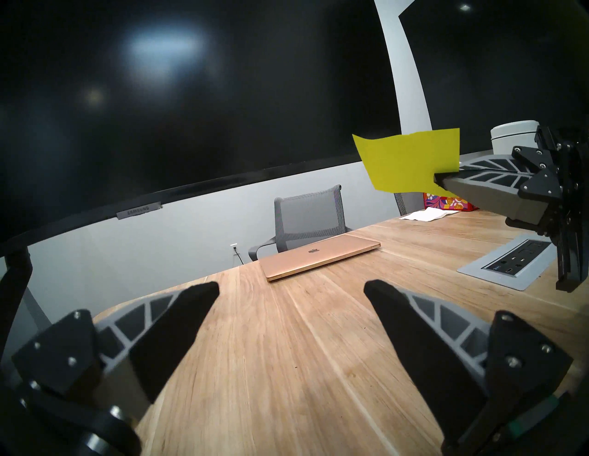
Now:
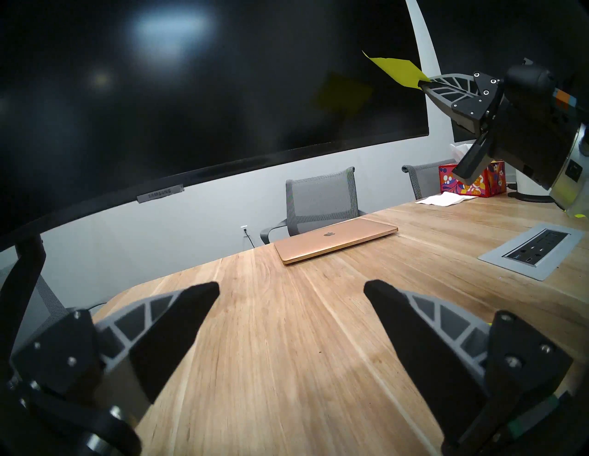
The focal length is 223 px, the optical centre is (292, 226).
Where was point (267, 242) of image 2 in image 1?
[255, 259]
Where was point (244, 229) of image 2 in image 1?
[234, 247]
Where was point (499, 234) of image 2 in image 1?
[479, 247]
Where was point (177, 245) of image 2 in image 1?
[166, 263]
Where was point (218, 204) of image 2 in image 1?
[208, 222]
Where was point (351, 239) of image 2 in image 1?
[334, 255]
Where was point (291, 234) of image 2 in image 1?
[279, 251]
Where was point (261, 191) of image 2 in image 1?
[251, 209]
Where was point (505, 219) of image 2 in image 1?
[486, 231]
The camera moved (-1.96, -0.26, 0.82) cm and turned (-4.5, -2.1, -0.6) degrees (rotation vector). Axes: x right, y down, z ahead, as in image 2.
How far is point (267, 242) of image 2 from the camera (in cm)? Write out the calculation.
Match in image 1: (255, 259)
Lens distortion: small
Corrected for the turn = (255, 259) rotated by (4.5, 2.1, 0.6) degrees = (263, 241)
Disparity in x = 263 - 267 = -4 px, too small to triangulate
Depth ≈ 129.1 cm
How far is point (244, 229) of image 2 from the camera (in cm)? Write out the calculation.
Match in image 1: (234, 247)
Lens distortion: small
Corrected for the turn = (234, 247) rotated by (4.5, 2.1, 0.6) degrees = (243, 229)
Disparity in x = 243 - 244 = -1 px, too small to triangulate
Depth ≈ 251.3 cm
